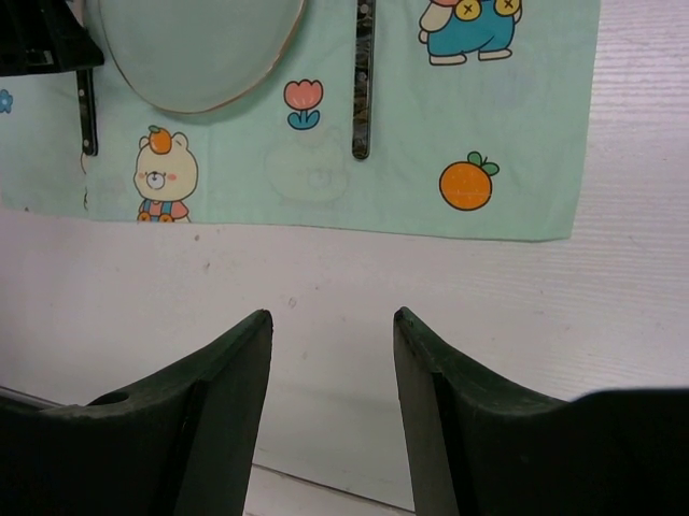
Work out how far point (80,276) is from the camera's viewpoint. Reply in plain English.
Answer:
In camera coordinates, point (80,276) has a depth of 17.3 in.
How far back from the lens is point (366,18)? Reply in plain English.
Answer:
The z-distance from the camera to point (366,18) is 11.7 in.
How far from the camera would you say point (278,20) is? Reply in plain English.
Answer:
The estimated depth of point (278,20) from the camera is 12.7 in.
